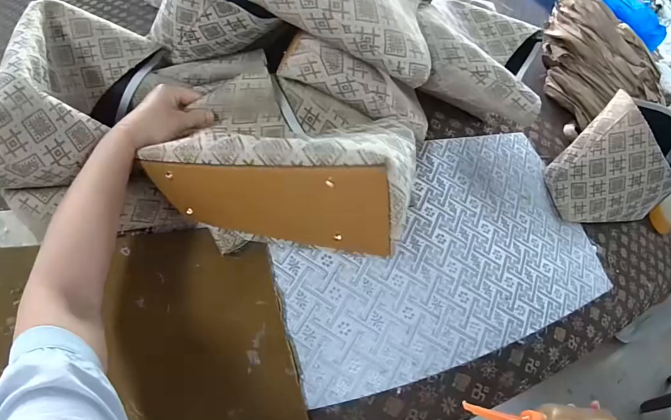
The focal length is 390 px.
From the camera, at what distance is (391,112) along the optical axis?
517 millimetres

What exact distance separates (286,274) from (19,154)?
1.123 ft

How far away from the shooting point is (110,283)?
1.345 feet

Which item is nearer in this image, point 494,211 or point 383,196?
point 383,196

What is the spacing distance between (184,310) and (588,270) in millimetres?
622

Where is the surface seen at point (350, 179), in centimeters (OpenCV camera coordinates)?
(1.3, -2.5, 32.6)

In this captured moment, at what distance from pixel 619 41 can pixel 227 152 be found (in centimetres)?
87.0

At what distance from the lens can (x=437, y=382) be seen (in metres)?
0.430

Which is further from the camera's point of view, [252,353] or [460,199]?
[460,199]

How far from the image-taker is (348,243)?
1.195 ft

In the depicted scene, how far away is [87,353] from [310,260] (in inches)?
11.92

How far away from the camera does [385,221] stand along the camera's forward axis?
343 mm

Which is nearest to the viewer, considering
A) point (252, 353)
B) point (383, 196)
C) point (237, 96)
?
point (383, 196)

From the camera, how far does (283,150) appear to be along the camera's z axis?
33.5 cm

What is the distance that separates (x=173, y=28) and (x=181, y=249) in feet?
0.944

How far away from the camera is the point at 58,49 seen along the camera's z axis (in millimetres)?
399

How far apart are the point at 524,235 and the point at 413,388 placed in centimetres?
31.1

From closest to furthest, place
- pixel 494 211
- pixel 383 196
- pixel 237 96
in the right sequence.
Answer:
1. pixel 383 196
2. pixel 237 96
3. pixel 494 211

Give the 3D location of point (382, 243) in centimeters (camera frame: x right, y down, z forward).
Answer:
(4.3, 3.1, 35.7)

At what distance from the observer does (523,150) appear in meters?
0.684

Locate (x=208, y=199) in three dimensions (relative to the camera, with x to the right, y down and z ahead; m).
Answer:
(-0.136, -0.009, 0.398)

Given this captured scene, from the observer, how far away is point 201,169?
1.216ft
